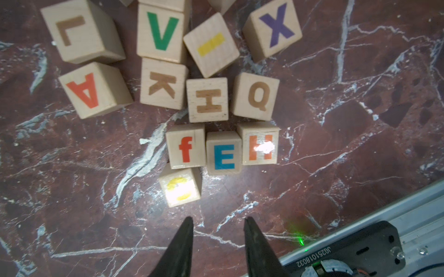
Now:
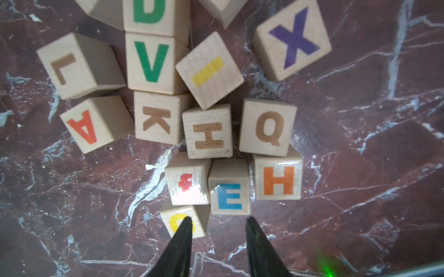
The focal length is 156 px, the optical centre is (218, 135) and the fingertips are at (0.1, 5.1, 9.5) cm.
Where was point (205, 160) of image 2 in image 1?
[204, 124]
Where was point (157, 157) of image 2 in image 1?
[152, 131]
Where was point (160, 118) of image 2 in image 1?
[166, 84]
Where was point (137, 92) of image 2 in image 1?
[146, 59]
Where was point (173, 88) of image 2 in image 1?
[179, 57]
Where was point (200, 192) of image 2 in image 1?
[198, 155]
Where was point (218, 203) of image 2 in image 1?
[214, 164]
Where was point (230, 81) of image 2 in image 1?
[228, 54]
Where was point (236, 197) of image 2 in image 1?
[229, 157]
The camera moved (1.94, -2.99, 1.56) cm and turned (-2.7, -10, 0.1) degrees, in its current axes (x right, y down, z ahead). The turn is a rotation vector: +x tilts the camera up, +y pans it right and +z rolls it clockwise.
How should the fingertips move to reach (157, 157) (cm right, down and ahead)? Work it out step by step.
Same point in image 1: (152, 131)
Lens distortion: small
With the camera's turn undone = (152, 131) rotated by (2.7, 10, -0.1) degrees = (182, 124)
Parallax in y = 124 - 157 = -33 px
Pixels from centre = 124 - 135 = -11 px
Depth = (focal length * move down - pixels from centre * move ahead) / parallax = (156 * (-2.99) - (-11) * 1.56) / (-33) = (-466.44 - (-17.16)) / (-33) = -449.28 / (-33) = 13.6 cm
Right of the camera ≈ -5.4 cm
Down from the camera ≈ 1.7 cm
Offset = (right, down, depth) - fingertips = (-5.4, 1.7, 13.6) - (0.1, 5.1, 9.5) = (-5.5, -3.4, 4.1) cm
Between the fingers? no
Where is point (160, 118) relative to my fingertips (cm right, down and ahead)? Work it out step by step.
Same point in image 1: (166, 84)
Lens distortion: small
With the camera's turn undone = (166, 84) rotated by (2.7, 10, -0.1) degrees = (194, 78)
Parallax in y = 78 - 118 = -40 px
Pixels from centre = 78 - 135 = -57 px
Depth = (focal length * move down - pixels from centre * move ahead) / parallax = (156 * (-2.99) - (-57) * 1.56) / (-40) = (-466.44 - (-88.92)) / (-40) = -377.52 / (-40) = 9.4 cm
Right of the camera = (x - centre x) * depth / focal length = (160 - 218) * 9.4 / 156 = -3.5 cm
Down from the camera = (y - centre y) * depth / focal length = (118 - 135) * 9.4 / 156 = -1.0 cm
Offset = (right, down, depth) - fingertips = (-3.5, -1.0, 9.4) - (0.1, 5.1, 9.5) = (-3.6, -6.1, -0.1) cm
Between the fingers? no
